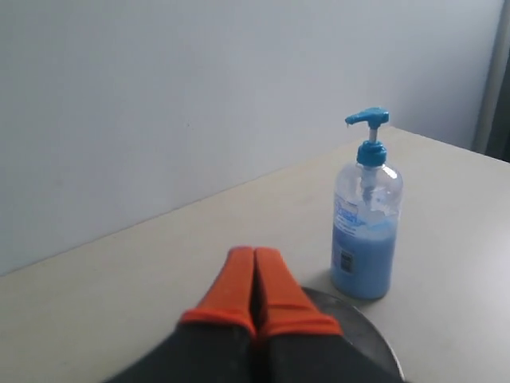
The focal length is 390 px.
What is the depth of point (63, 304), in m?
0.564
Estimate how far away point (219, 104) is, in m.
0.739
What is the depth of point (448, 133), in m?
1.314
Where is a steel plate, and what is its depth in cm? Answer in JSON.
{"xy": [368, 339], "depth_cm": 48.2}
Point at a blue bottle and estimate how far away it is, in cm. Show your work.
Location: (364, 231)
Endpoints: (356, 298), (378, 107)
Apparent span = sqrt((378 - 356)^2 + (298 - 107)^2) = 192 px
Physical span ≈ 26.1 cm
Depth = focal length * physical span / apparent span = 390 * 26.1 / 192 = 53.0 cm
